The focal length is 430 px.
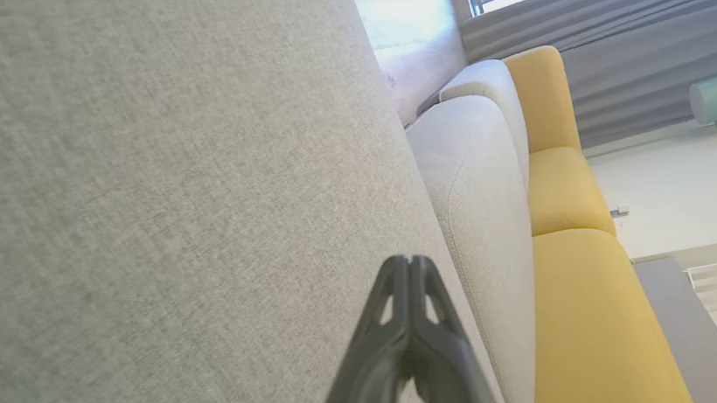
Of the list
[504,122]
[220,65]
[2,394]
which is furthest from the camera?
[504,122]

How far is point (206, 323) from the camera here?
0.145 metres

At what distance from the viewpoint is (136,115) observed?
0.476 feet

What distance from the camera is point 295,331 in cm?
17.8

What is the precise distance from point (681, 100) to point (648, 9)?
0.750 m

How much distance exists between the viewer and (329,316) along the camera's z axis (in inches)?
7.86

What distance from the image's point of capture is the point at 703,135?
9.091 feet

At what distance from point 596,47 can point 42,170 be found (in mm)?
3814

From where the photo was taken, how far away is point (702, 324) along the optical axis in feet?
4.244

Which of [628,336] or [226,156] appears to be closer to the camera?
[226,156]

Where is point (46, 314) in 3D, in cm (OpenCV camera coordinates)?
(-7.7, 2.8, 10.9)

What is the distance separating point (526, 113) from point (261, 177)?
2.759 m

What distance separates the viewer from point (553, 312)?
1169 mm

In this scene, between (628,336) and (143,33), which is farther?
(628,336)

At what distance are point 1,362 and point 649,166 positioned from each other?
127.33 inches

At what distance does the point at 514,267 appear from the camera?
84.1 centimetres

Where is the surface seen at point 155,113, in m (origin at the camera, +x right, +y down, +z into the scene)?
(-0.067, -0.029, 0.151)

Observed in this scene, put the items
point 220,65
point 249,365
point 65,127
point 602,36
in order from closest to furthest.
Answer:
point 65,127
point 249,365
point 220,65
point 602,36

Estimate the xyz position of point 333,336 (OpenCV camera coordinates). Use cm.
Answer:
(-1.2, 6.4, 19.8)

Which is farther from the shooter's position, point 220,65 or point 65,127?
point 220,65

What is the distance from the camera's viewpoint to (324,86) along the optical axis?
0.258m

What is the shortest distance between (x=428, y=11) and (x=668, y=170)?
1768mm

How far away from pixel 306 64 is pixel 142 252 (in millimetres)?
150
